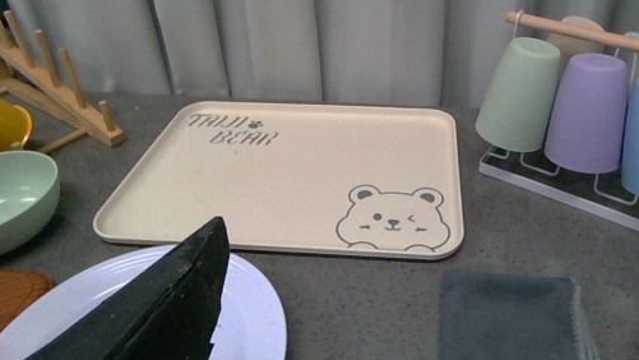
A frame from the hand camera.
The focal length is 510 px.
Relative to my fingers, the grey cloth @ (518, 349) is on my right.
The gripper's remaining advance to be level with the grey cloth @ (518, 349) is 7 in.
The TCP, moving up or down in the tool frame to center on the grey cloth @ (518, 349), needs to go 11 in down.
